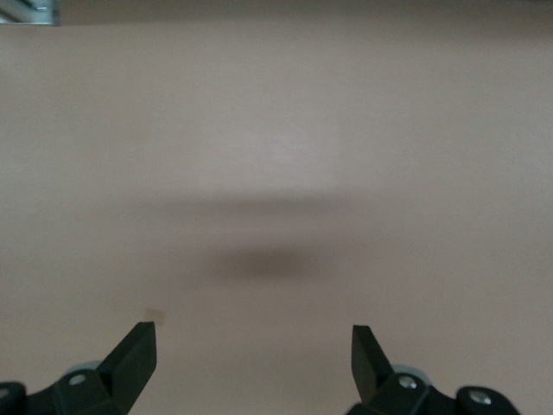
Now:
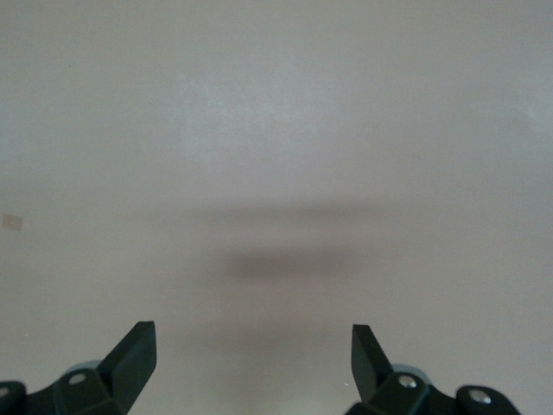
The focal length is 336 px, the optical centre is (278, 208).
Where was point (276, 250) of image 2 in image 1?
[434, 346]
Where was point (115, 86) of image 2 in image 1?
[276, 176]
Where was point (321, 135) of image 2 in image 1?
[489, 227]
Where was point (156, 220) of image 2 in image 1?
[309, 314]
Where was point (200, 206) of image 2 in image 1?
[357, 300]
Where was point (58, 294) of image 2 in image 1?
[198, 391]
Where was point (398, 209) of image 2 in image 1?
out of view
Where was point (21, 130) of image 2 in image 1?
[174, 220]
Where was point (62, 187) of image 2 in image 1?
[212, 279]
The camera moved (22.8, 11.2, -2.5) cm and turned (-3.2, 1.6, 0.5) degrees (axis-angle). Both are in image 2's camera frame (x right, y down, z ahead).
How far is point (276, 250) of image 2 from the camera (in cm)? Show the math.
Match in image 1: (434, 346)
Lens distortion: small
Without the rotation = (434, 346) rotated by (3.2, -1.6, -0.5) degrees = (421, 322)
Parallax in x = 421 − 276 = 145 px
Pixels from centre = 421 − 278 = 143 px
Depth = (focal length × move right − pixels from centre × move ahead) / parallax = (336 × 22.8 − 143 × (-2.5)) / 145 = (7660.8 − (-357.5)) / 145 = 8018.3 / 145 = 55.3 cm
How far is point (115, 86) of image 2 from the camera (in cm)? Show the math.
Match in image 1: (276, 176)
Lens distortion: small
Without the rotation = (276, 176) rotated by (3.2, -1.6, -0.5) degrees = (266, 157)
Parallax in x = 266 − 115 = 151 px
Pixels from centre = 266 − 278 = -12 px
Depth = (focal length × move right − pixels from centre × move ahead) / parallax = (336 × 22.8 − (-12) × (-2.5)) / 151 = (7660.8 − 30) / 151 = 7630.8 / 151 = 50.5 cm
